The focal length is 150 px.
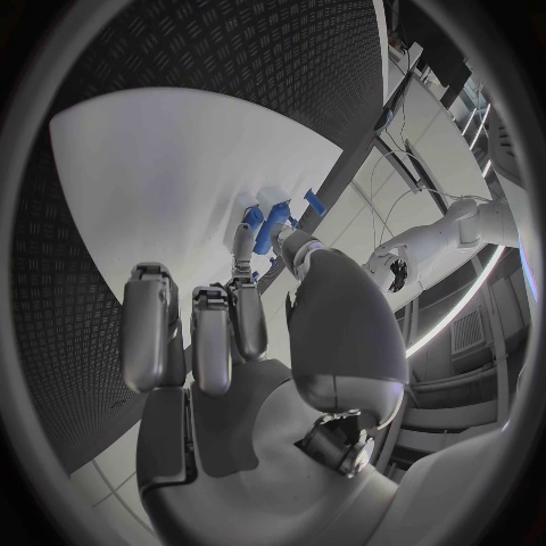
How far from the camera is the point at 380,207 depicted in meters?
1.118

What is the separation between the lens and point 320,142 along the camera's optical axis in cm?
16.8

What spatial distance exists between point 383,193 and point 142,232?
157.0 centimetres

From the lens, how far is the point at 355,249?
4.495 feet

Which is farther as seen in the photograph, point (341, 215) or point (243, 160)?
point (341, 215)

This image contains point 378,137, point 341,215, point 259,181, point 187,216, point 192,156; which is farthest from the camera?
point 341,215

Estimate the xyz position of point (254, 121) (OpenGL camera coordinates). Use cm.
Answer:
(-0.9, 7.9, -8.1)

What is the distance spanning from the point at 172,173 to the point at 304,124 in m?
0.130

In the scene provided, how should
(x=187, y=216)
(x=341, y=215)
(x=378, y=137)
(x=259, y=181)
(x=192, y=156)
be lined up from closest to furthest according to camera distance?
(x=192, y=156) < (x=187, y=216) < (x=259, y=181) < (x=378, y=137) < (x=341, y=215)

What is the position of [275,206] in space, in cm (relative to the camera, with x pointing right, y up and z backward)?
(0.8, 5.5, -15.5)

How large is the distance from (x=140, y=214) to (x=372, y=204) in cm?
156.3

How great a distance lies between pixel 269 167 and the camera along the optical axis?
0.423 feet

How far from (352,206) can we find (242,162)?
1470 millimetres

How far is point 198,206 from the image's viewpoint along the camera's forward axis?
3.75 inches

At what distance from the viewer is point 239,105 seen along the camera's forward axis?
66 mm

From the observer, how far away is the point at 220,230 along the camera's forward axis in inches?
5.39

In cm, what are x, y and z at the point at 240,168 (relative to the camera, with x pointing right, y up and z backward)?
(-2.1, 6.2, -10.3)

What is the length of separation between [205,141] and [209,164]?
0.014 metres

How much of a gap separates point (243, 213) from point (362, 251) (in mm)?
1549

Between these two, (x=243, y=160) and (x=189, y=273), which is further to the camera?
(x=189, y=273)

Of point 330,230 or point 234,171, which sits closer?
point 234,171

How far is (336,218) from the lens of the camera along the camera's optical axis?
1.365 m

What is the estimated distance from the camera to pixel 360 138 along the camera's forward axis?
0.320m
